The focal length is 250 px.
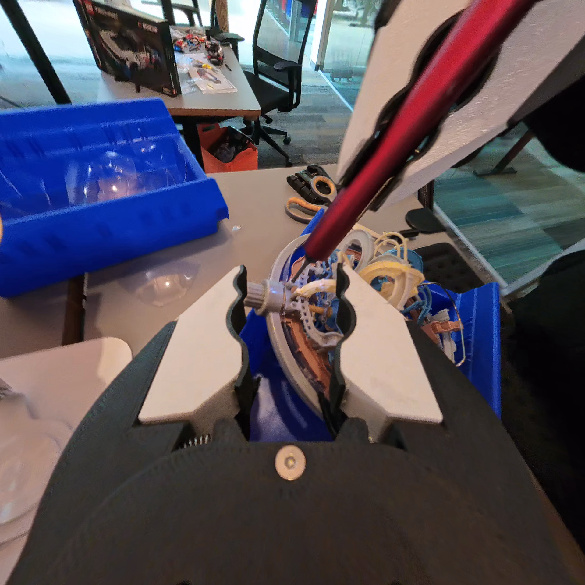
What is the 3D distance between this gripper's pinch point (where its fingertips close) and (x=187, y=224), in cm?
24.9

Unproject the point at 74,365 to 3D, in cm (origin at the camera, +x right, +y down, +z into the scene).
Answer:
(-23.1, 7.8, 26.0)

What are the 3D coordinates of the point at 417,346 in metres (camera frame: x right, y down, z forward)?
(0.041, 0.018, 0.081)

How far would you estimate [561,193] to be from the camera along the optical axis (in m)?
2.566

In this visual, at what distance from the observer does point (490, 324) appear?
0.243 metres

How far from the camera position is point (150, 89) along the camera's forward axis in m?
1.243

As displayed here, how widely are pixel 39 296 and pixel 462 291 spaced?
0.558 m

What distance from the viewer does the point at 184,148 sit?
40.5 cm

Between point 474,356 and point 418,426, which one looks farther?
point 474,356

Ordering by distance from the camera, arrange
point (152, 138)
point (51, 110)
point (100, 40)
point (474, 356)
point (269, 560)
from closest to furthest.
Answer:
1. point (269, 560)
2. point (474, 356)
3. point (51, 110)
4. point (152, 138)
5. point (100, 40)

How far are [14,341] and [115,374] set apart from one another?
0.394ft

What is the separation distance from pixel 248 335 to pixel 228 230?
0.234 m

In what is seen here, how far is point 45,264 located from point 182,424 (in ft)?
1.128

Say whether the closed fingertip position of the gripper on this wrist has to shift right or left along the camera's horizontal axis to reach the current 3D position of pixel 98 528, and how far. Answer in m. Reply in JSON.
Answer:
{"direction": "left", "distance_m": 0.033}

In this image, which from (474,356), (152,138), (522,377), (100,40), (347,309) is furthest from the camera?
(100,40)

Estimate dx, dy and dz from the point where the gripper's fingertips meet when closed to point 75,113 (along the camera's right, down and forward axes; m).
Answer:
(-0.302, -0.233, 0.189)

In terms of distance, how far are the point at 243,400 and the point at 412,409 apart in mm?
47

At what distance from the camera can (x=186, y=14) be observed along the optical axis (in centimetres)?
191.3

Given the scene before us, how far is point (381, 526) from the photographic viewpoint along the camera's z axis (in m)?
0.041

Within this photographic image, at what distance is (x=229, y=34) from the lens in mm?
1719

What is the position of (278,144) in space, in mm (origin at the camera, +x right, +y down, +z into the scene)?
(-127, -1379, 2293)

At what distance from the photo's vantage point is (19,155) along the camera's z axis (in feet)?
1.109

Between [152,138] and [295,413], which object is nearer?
[295,413]

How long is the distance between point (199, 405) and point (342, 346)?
4.6 cm

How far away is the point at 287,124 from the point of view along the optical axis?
252.0cm

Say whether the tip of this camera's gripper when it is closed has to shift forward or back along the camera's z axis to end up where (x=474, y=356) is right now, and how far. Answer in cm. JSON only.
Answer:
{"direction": "forward", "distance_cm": 8.8}

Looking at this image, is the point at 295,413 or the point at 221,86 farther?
the point at 221,86
